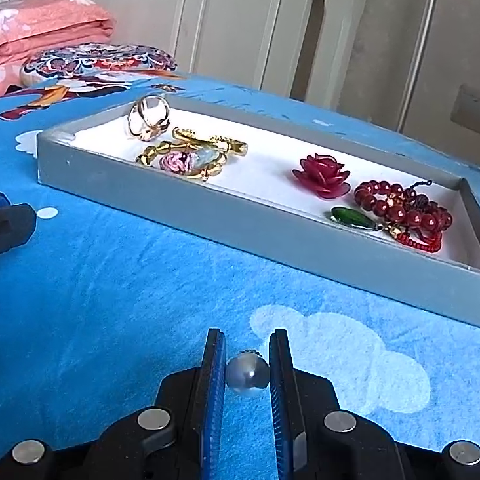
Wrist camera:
Question: If the robot must leave behind whichever item appears nearer the bottom of the photo, which of the grey pearl or the red flower seen at [320, 176] does it take?
Answer: the red flower

Question: If paint floods the photo upward from the bottom, does the grey pearl stay clear of it longer than the red flower seen at [320, 176]?
Answer: no

